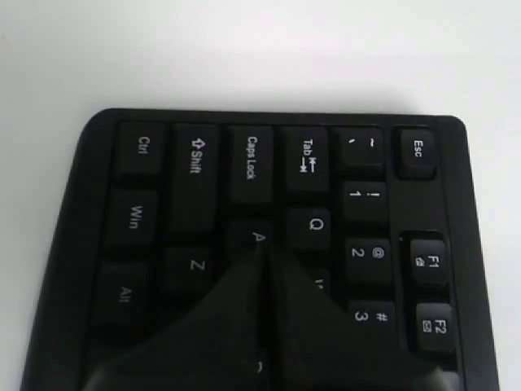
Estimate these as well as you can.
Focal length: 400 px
the keyboard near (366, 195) left/right from fingers - Right: 3.4 centimetres.
the keyboard z distance from camera - 13.5 centimetres.
Cam-frame fingertip up/down to face the keyboard - Up.
